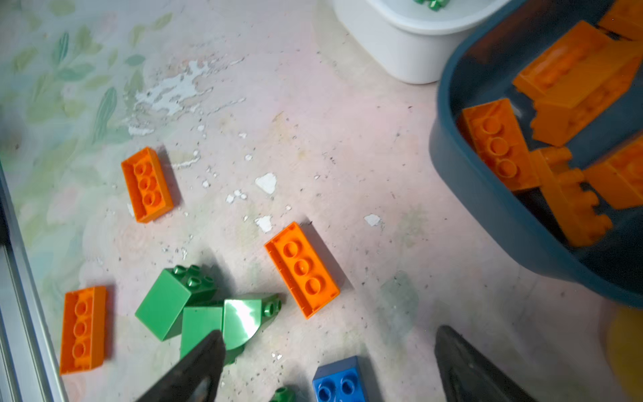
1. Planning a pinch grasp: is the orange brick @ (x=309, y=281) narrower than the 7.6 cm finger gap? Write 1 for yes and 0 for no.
1
